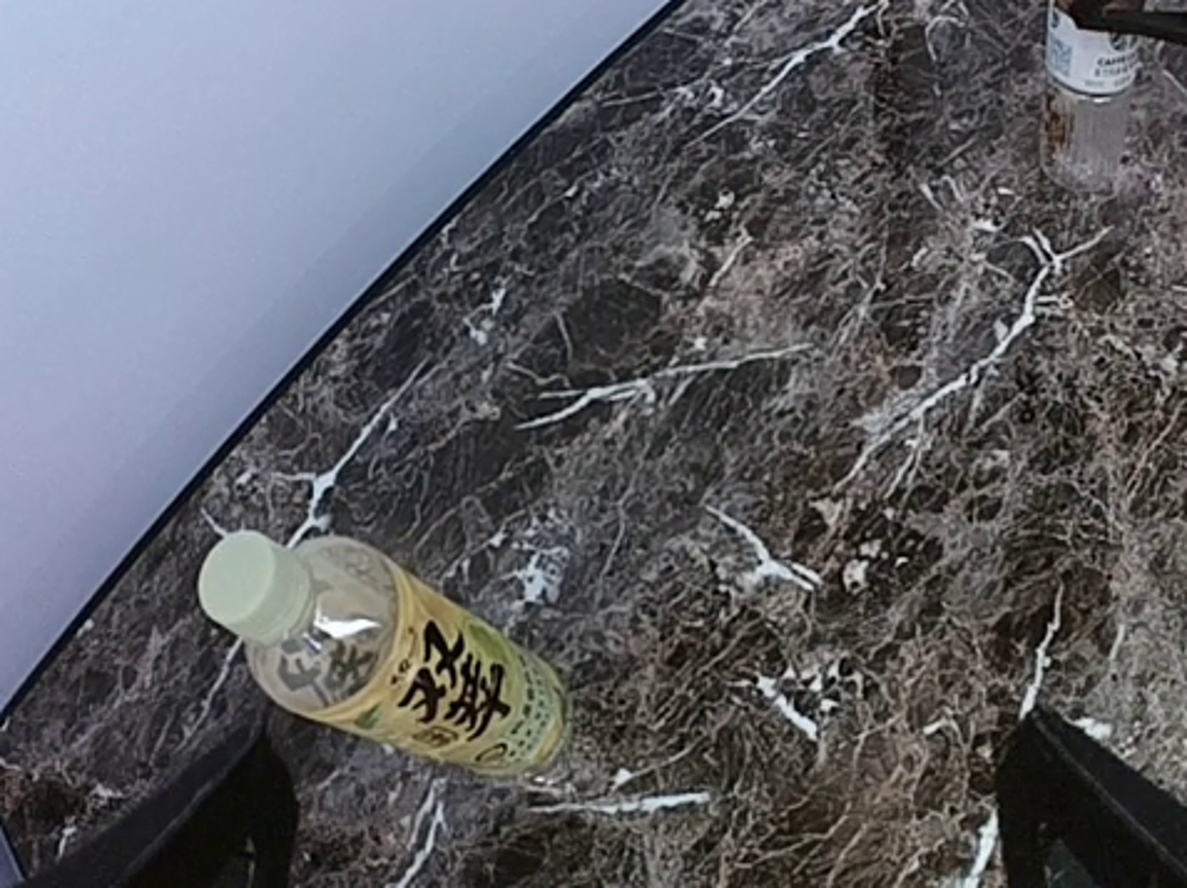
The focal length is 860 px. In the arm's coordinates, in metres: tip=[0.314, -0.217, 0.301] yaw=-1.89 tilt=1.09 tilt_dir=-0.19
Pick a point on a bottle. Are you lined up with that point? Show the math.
Bottle: pixel (359, 650)
Going straight down, the gripper lands at: (814, 847)
Gap right in the image ≈ -0.119 m
Gap up in the image ≈ 0.053 m
Image right, in the arm's axes = (cos(yaw), sin(yaw)) = (cos(-1.89), sin(-1.89)) = (-0.314, -0.949)
Image up, in the arm's axes = (-sin(yaw), cos(yaw)) = (0.949, -0.314)
Move = gap right * image right + gap up * image up = -0.119 * (-0.314, -0.949) + 0.053 * (0.949, -0.314) = (0.088, 0.096) m
New position = tip + move = (0.314, -0.217) + (0.088, 0.096) = (0.402, -0.121) m
Distance to move = sqrt(0.088^2 + 0.096^2) = 0.130 m
Lined up (within 0.02 m)? 0.130 >= 0.02, so no
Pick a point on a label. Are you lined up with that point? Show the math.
Label: pixel (1088, 60)
Going straight down, the gripper lands at: (814, 847)
Gap right in the image ≈ 0.199 m
Gap up in the image ≈ 0.331 m
Image right, in the arm's axes = (cos(yaw), sin(yaw)) = (cos(-1.89), sin(-1.89)) = (-0.314, -0.949)
Image up, in the arm's axes = (-sin(yaw), cos(yaw)) = (0.949, -0.314)
Move = gap right * image right + gap up * image up = 0.199 * (-0.314, -0.949) + 0.331 * (0.949, -0.314) = (0.252, -0.293) m
New position = tip + move = (0.314, -0.217) + (0.252, -0.293) = (0.566, -0.510) m
Distance to move = sqrt(0.252^2 + (-0.293)^2) = 0.386 m
Lined up (within 0.02 m)? 0.386 >= 0.02, so no
